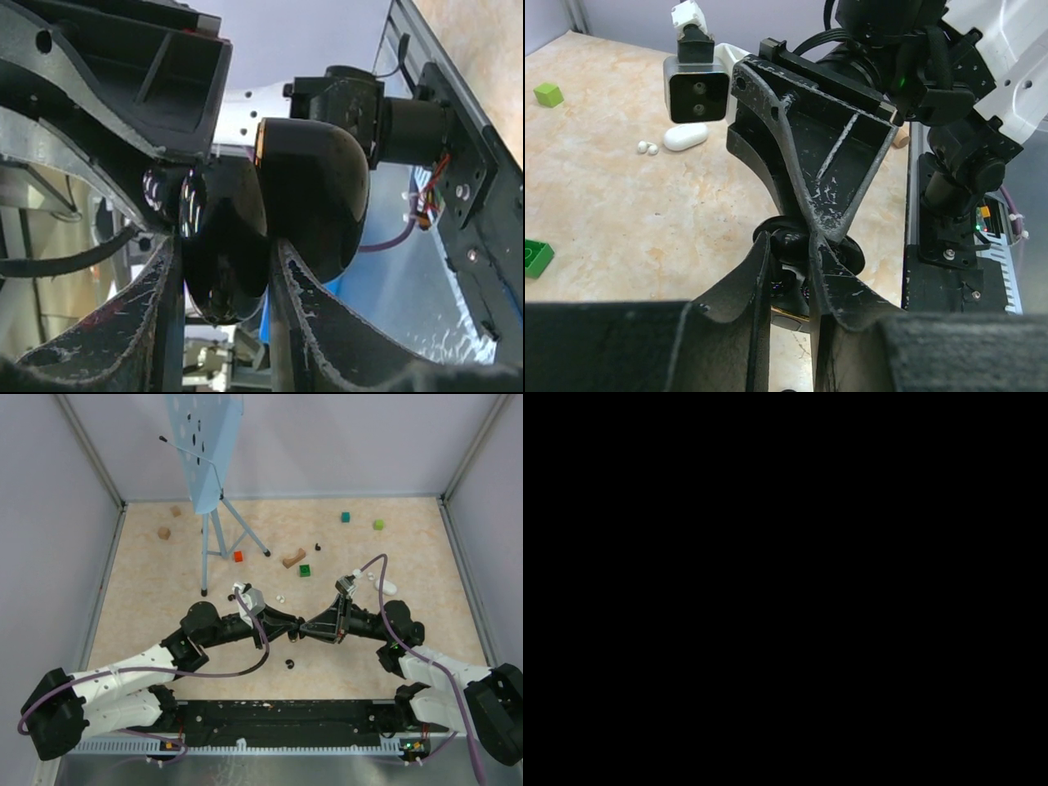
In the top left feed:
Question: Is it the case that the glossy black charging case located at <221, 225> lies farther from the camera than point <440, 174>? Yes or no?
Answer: no

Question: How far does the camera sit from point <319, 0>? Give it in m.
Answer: 0.747 m

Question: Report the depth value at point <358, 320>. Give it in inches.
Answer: 3.8 in

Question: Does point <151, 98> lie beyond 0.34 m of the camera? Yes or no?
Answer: no

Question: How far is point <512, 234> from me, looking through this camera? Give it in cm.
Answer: 40.1 cm

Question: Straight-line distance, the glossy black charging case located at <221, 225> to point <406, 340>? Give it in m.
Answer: 0.500 m

